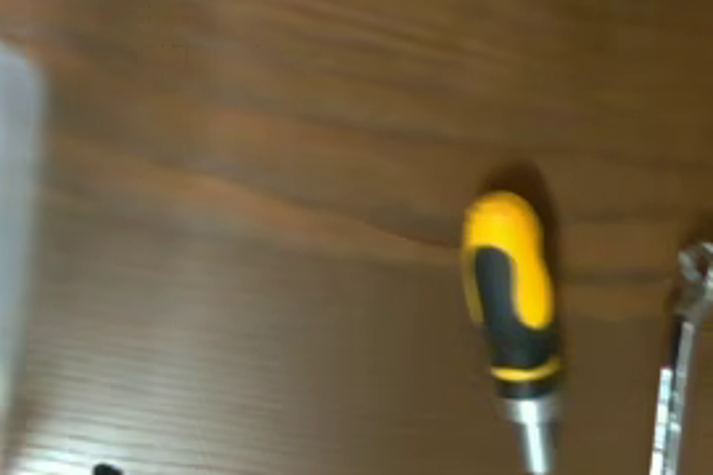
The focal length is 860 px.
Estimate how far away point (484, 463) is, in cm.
34.3
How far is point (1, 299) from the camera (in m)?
0.297
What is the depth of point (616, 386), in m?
0.347
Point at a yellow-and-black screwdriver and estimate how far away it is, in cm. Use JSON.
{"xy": [505, 267], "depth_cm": 29.9}
